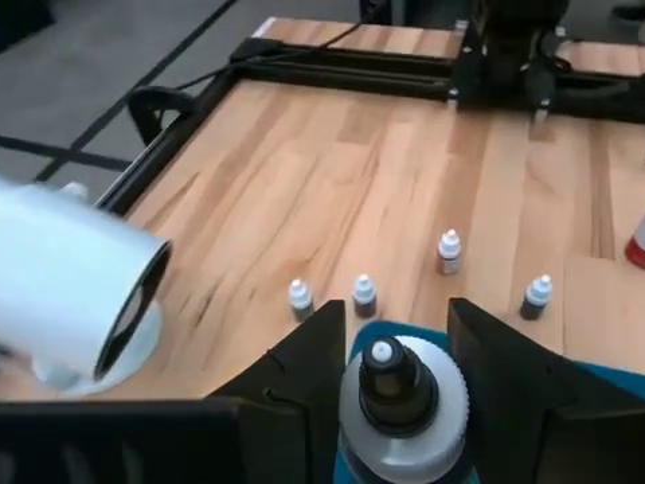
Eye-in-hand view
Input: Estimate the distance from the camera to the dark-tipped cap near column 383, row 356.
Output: 3.0in
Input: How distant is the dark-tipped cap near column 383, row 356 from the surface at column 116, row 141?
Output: 91.7in
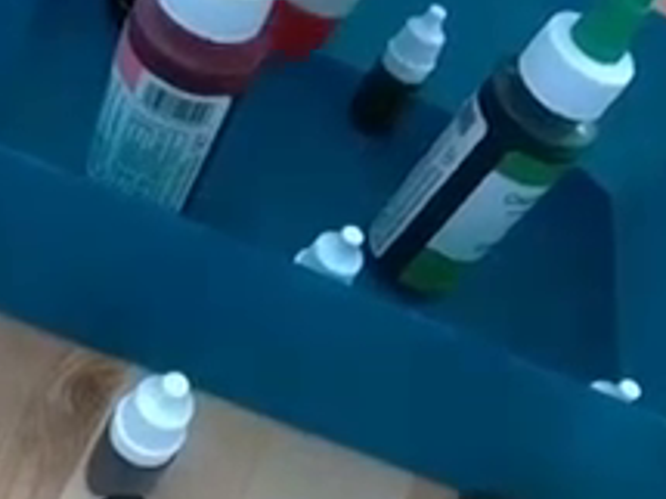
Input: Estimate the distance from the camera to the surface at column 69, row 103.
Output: 13.0in
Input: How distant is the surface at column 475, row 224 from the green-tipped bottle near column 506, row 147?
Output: 1.2in
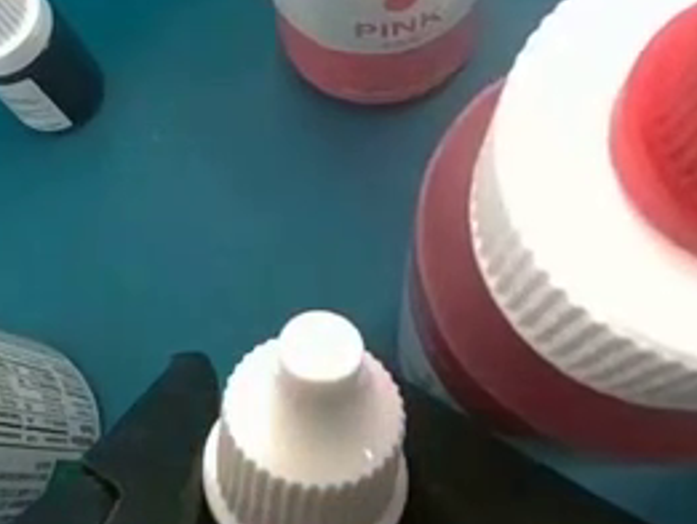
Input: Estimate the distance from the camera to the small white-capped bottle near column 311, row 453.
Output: 2.7in
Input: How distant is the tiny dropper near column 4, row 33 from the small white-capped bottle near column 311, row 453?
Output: 3.7in
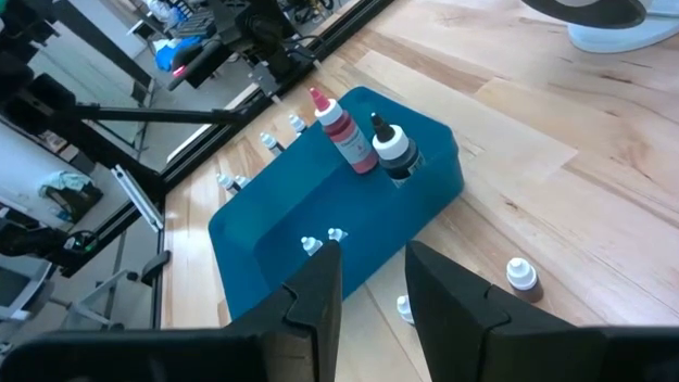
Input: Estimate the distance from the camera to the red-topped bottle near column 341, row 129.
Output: 15.2in
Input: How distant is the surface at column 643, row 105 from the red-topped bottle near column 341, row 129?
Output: 10.6in
